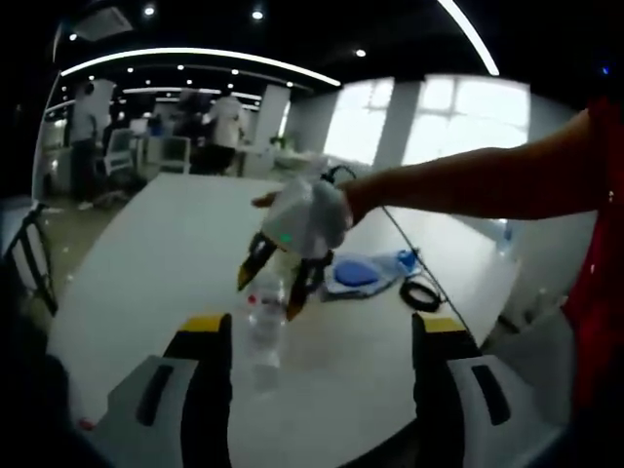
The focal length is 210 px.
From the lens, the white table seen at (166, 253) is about 33 cm away.
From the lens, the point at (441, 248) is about 80 cm away.
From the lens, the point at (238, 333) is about 24 cm away.
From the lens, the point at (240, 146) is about 294 cm away.
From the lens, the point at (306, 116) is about 556 cm away.
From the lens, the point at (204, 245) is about 41 cm away.
